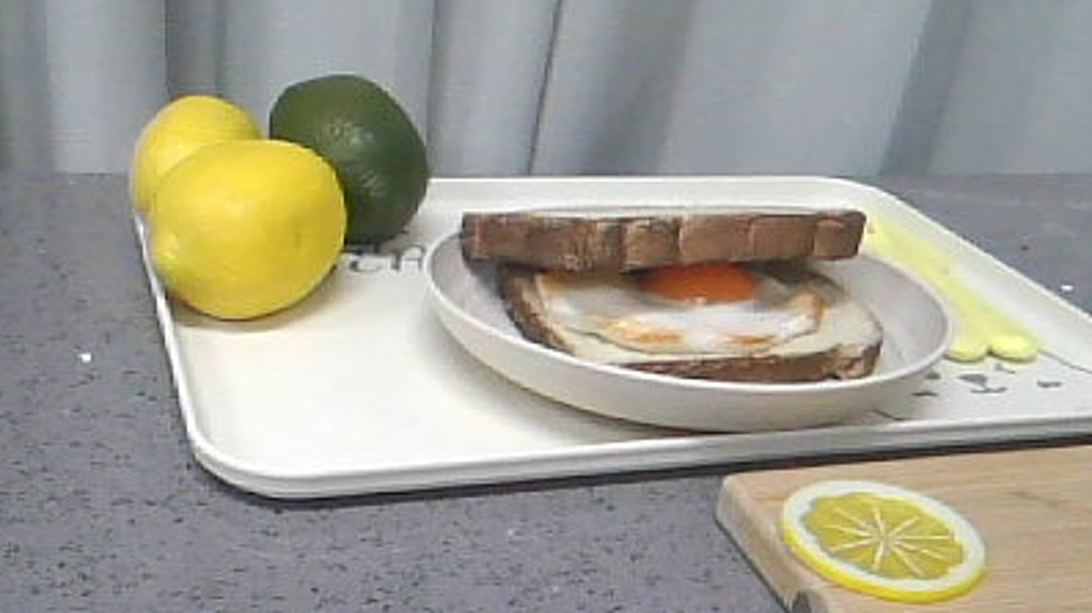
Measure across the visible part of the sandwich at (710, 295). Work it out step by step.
Real size ~ 14.0 cm
Endpoints: (501, 295), (851, 295)
Size in the image = 851 - 501 = 350 px
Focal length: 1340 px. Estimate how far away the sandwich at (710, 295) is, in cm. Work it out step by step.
Distance from the camera = focal length * real size / size in the image = 1340 * 14.0 / 350 = 53.6 cm
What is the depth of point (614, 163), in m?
0.763
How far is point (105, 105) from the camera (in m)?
0.645
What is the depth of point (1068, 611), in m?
0.370
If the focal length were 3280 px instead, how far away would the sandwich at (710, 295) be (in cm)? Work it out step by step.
Distance from the camera = focal length * real size / size in the image = 3280 * 14.0 / 350 = 131.2 cm
